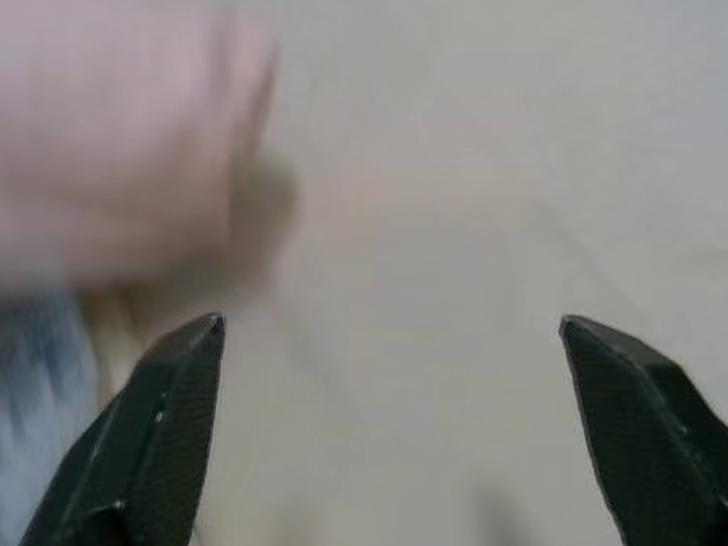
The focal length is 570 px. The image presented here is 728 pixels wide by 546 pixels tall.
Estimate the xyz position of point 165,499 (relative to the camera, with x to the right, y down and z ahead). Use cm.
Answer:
(-2.7, 3.0, 7.6)

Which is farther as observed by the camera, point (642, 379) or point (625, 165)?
point (625, 165)

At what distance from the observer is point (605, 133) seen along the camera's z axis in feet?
0.979

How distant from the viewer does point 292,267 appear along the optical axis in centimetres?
29.7

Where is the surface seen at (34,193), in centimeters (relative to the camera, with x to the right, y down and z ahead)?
(-12.2, -2.9, 20.4)

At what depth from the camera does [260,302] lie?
0.291m

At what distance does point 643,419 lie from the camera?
0.083m

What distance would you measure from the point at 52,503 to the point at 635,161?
292 millimetres

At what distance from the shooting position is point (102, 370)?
26.9cm

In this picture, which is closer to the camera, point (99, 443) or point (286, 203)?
point (99, 443)

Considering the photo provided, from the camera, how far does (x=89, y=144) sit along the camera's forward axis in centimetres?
20.7

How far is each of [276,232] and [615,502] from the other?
240 mm

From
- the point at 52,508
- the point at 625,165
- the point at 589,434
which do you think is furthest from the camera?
the point at 625,165

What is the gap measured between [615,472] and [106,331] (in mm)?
249

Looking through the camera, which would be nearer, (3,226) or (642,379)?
(642,379)

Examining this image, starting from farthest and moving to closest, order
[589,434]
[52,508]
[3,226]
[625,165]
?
1. [625,165]
2. [3,226]
3. [589,434]
4. [52,508]

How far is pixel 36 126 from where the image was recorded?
19.7 centimetres

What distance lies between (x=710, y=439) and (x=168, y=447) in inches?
2.81

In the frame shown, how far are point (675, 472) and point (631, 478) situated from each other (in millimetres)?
13

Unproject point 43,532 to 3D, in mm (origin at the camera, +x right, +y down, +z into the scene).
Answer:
(-35, 28, 61)

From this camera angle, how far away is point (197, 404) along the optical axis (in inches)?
3.52

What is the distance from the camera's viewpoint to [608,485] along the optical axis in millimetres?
95

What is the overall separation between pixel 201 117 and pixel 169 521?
0.613ft
